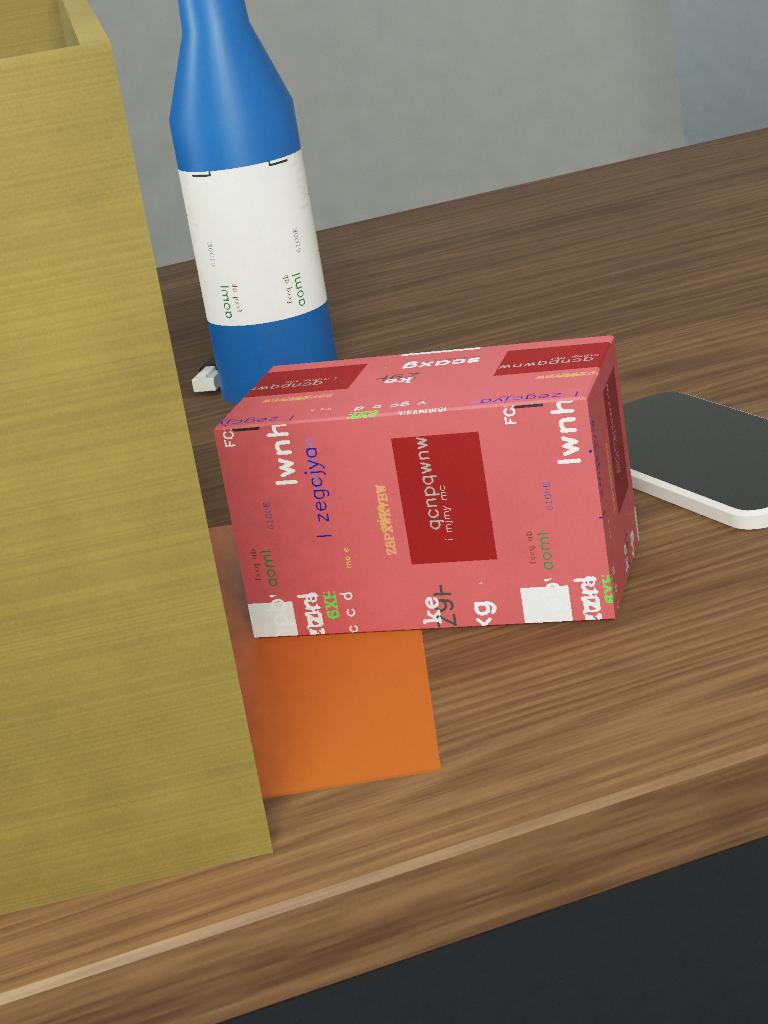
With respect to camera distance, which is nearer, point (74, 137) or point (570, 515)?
point (74, 137)

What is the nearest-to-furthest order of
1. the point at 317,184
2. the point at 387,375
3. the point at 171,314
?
1. the point at 387,375
2. the point at 171,314
3. the point at 317,184

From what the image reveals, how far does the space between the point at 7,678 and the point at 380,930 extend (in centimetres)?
11.9

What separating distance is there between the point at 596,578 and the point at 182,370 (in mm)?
450

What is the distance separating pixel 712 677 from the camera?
1.982 ft

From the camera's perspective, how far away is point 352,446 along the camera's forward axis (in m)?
0.652

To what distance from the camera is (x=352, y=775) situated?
57.9 centimetres

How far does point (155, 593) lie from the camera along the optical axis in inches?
20.32

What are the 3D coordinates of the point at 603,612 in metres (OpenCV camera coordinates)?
(0.072, 0.033, 0.654)

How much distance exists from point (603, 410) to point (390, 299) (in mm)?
483

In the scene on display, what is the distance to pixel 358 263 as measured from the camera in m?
1.231

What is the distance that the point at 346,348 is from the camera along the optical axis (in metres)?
1.042

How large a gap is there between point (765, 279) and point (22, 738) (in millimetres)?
621

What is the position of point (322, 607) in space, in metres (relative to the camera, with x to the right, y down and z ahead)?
(-0.021, 0.032, 0.677)

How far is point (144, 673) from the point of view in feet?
1.714

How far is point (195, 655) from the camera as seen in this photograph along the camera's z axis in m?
0.523

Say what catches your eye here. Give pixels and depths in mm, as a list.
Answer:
- box (432, 490): 652 mm

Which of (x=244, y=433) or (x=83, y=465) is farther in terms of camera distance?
(x=244, y=433)
